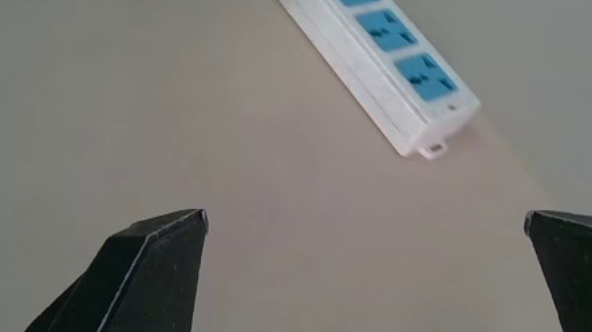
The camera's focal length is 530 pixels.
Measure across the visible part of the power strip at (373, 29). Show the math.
Real span ~ 6.0 cm
Edges: (331, 65), (398, 8)
Span in pixels = sqrt((398 - 331)**2 + (65 - 8)**2) = 88 px
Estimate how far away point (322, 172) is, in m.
0.304
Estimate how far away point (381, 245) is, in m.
0.290
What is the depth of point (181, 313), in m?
0.089
